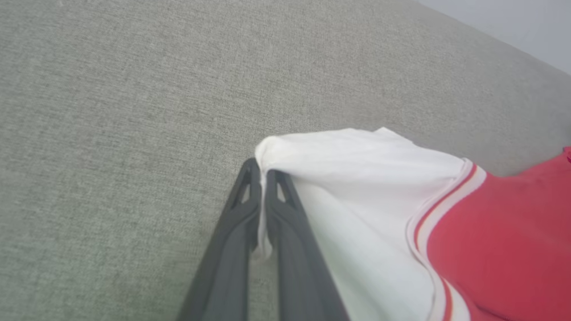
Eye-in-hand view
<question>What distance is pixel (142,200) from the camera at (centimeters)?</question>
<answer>13.4 centimeters</answer>
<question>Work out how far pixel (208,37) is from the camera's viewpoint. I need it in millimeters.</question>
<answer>197 millimeters</answer>
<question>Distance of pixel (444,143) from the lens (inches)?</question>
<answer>8.9 inches</answer>
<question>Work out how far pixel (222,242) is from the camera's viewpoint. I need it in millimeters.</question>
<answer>69 millimeters</answer>
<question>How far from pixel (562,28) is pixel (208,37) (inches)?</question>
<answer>30.6 inches</answer>
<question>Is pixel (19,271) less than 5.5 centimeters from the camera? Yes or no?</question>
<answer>no</answer>
